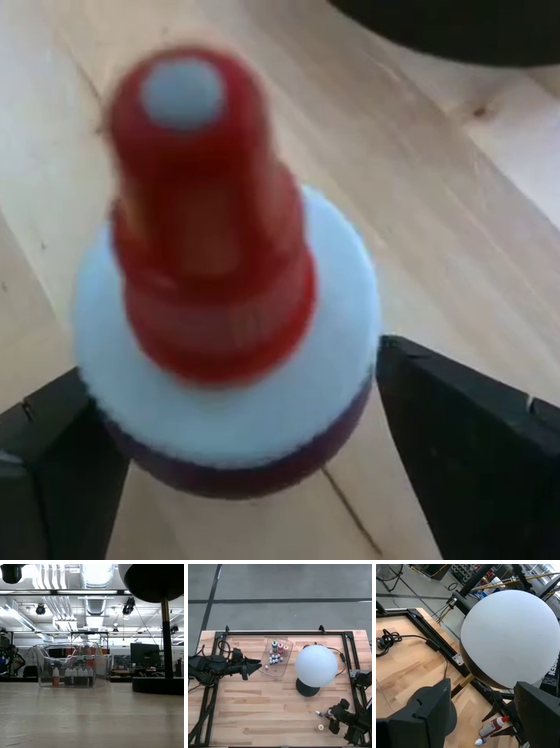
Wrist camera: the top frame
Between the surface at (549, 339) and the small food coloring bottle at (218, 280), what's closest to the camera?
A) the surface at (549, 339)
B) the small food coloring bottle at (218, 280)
B)

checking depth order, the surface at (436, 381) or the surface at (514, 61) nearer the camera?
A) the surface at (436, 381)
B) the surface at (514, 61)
A)

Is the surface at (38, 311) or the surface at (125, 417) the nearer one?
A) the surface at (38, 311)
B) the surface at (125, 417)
B)

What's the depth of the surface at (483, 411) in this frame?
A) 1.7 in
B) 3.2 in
B)

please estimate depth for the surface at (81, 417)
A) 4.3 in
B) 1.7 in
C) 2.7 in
C)

